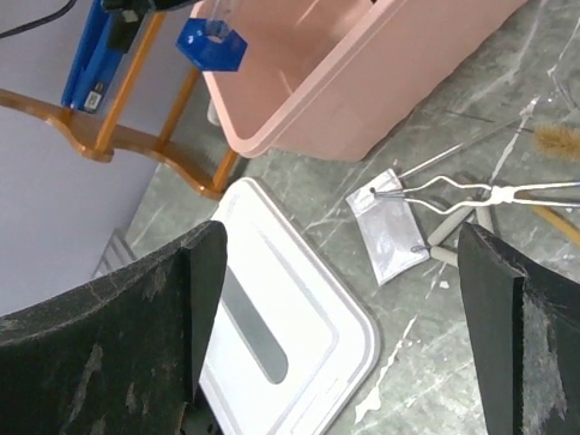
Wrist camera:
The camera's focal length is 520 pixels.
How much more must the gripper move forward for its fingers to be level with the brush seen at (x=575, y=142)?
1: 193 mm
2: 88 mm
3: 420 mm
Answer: 1
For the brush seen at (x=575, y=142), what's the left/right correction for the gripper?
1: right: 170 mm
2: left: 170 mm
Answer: 1
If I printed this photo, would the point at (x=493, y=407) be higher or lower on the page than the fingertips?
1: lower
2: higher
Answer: 1
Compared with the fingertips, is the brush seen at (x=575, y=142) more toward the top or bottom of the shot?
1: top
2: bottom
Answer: 1
